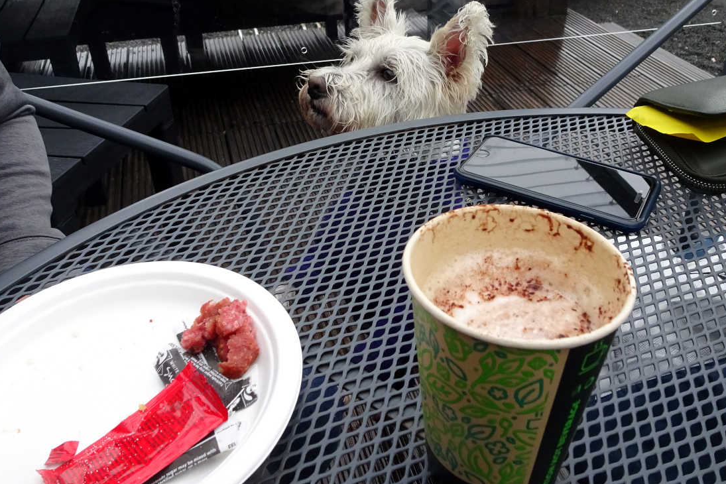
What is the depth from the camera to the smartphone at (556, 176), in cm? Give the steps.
Opposite edges: (468, 156), (653, 209)
Actual span across the line of sight: about 27.9 cm
Span in the image = sqrt((653 - 468)^2 + (209 - 156)^2) = 192 px
Focal length: about 620 px
Distance = focal length * actual span / span in the image = 620 * 27.9 / 192 = 90.1 cm
